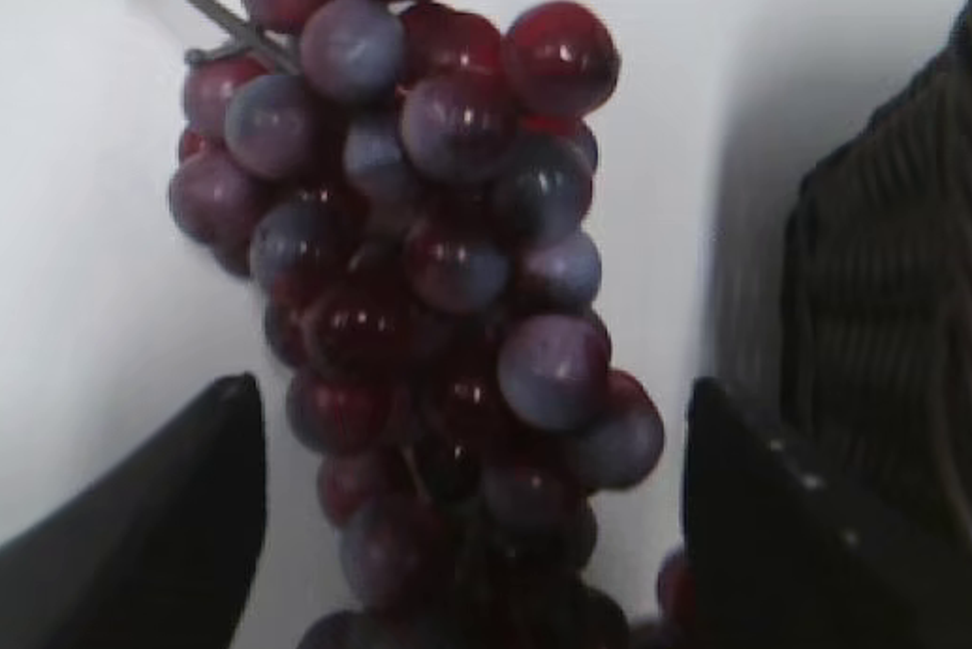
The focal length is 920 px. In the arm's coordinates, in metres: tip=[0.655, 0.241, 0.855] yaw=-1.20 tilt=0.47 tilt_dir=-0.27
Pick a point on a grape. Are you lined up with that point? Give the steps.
Grape: at (416, 283)
Spot straight below the gripper: (404, 389)
Gap right in the picture: about 0.000 m
Gap up in the picture: about 0.019 m
Picture right, in the arm's axes = (cos(yaw), sin(yaw)) = (cos(-1.20), sin(-1.20)) = (0.362, -0.932)
Picture up, in the arm's axes = (-sin(yaw), cos(yaw)) = (0.932, 0.362)
Move = gap right * picture right + gap up * picture up = 0.000 * (0.362, -0.932) + 0.019 * (0.932, 0.362) = (0.018, 0.007) m
New position = tip + move = (0.655, 0.241) + (0.018, 0.007) = (0.673, 0.248) m
Length of the move = sqrt(0.018^2 + 0.007^2) = 0.019 m
Lined up (within 0.02 m)? 0.019 < 0.02, so yes
